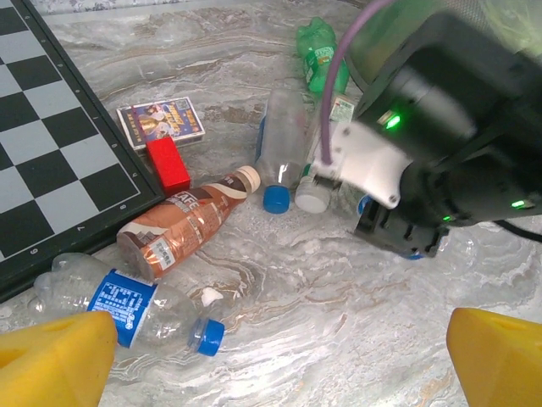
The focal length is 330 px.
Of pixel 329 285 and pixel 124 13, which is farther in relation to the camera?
pixel 124 13

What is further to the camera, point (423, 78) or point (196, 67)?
point (196, 67)

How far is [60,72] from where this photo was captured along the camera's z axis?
0.36 m

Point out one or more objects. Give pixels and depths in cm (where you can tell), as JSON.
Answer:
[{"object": "blue-labelled clear bottle", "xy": [127, 305]}, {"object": "green bottle", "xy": [322, 55], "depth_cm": 47.1}, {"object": "red block", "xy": [168, 163], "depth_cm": 36.3}, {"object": "brownish-orange bottle", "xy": [190, 225], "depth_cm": 31.1}, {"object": "small card box", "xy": [161, 119], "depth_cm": 39.6}]

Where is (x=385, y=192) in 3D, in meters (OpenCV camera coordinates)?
(0.088, -0.009, 0.265)

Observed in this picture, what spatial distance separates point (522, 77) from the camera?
164 millimetres

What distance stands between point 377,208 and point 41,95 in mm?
355

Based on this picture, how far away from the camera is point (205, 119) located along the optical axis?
436mm

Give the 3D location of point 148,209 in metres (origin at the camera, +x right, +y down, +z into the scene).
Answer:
(-0.124, 0.005, 0.324)

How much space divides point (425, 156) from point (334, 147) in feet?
0.30

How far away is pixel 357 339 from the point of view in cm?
36.9

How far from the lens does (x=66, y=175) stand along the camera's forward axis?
31.4 cm

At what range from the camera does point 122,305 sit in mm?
267

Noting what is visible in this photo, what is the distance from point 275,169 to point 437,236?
0.602ft

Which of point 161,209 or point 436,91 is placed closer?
point 436,91

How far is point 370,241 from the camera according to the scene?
323 mm

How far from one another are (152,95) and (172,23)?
14.6 cm

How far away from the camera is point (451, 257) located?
17.94 inches
